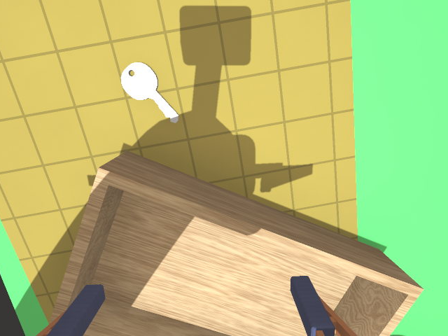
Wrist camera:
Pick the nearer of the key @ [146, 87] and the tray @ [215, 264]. the key
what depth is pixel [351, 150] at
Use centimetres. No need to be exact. 19 centimeters
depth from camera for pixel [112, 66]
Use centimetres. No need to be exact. 17 centimeters
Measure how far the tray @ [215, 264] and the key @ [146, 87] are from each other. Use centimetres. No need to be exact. 15 centimeters
